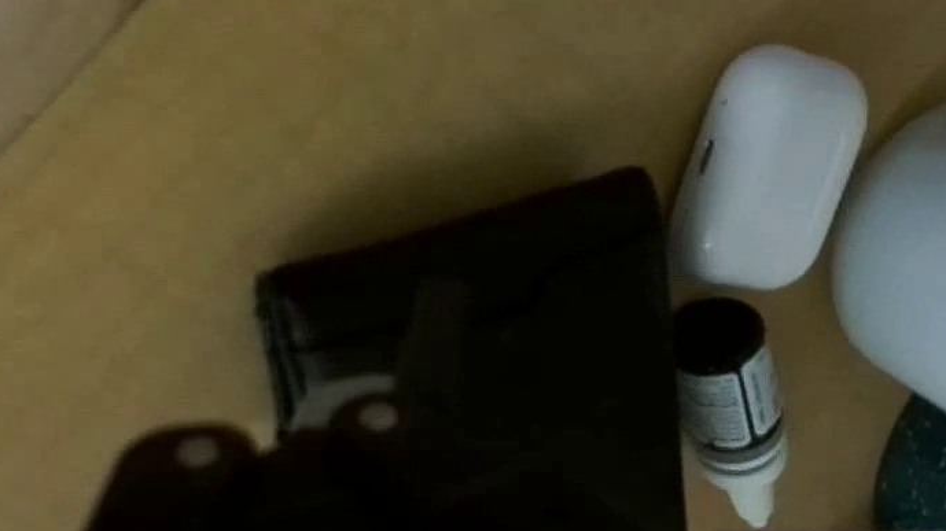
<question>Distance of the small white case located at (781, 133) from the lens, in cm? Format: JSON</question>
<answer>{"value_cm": 24.8}</answer>
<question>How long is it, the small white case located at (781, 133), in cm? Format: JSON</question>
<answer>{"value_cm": 6.2}</answer>
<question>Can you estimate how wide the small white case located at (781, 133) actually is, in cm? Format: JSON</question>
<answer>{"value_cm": 4.0}</answer>
